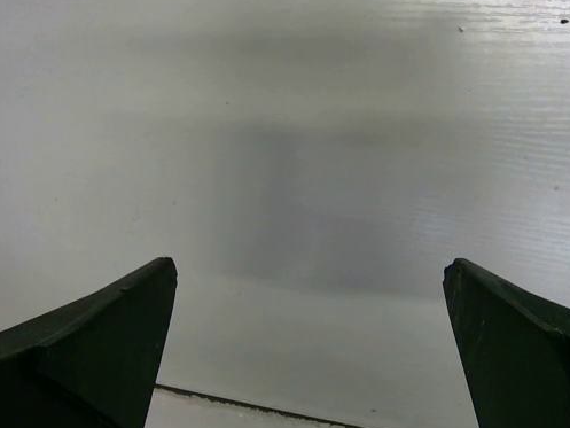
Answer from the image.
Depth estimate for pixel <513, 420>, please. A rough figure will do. From the lens, pixel <513, 420> is about 97 millimetres away.
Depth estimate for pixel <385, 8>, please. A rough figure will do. From the lens, pixel <385, 8> is about 194 millimetres away.
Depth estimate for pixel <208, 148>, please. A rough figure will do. From the lens, pixel <208, 148> is about 245 millimetres away.
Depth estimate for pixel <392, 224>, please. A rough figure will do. From the lens, pixel <392, 224> is about 227 millimetres away.
